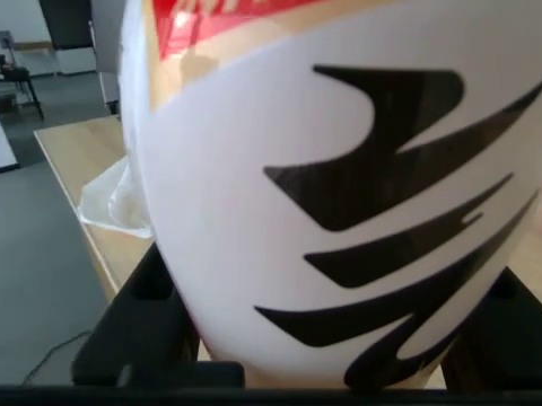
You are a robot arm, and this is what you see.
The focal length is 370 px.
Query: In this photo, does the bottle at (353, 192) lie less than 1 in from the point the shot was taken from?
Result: Nope.
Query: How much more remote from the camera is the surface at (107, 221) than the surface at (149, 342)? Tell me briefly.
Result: 15.4 in behind.
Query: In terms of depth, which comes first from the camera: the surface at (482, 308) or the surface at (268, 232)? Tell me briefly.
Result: The surface at (268, 232), by the look of it.
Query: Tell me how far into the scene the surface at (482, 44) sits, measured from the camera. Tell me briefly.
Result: 1.8 in.
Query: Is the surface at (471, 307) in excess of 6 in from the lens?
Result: Nope.
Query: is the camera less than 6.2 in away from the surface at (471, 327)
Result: Yep.
